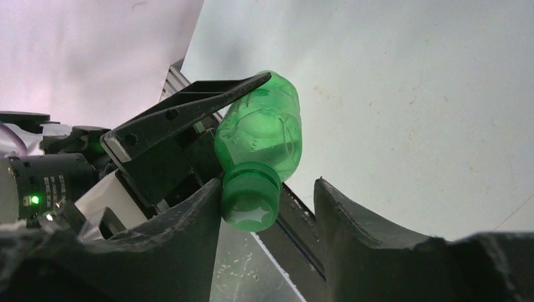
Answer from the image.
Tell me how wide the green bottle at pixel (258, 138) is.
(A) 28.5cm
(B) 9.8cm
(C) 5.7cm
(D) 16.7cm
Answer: (C) 5.7cm
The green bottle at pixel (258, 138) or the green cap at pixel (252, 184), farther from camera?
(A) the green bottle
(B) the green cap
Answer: (A) the green bottle
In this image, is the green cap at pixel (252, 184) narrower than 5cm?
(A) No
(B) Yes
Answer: (B) Yes
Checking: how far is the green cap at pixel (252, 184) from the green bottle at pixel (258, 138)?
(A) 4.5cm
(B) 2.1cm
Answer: (A) 4.5cm
